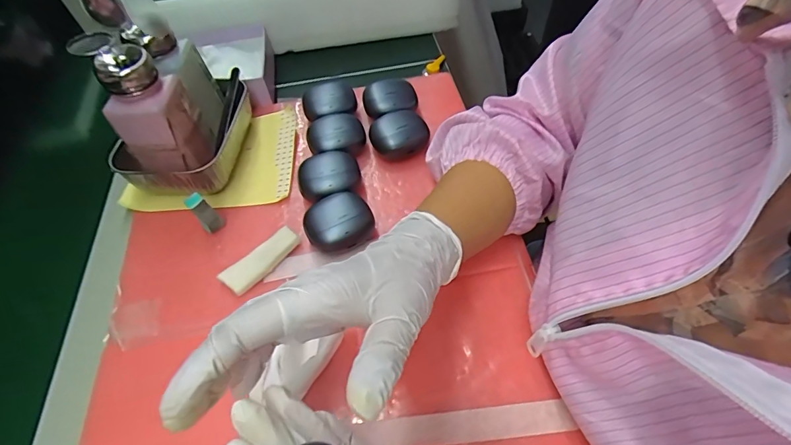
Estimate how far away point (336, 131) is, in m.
0.40
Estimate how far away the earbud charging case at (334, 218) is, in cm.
35.0
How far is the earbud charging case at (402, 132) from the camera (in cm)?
40.9
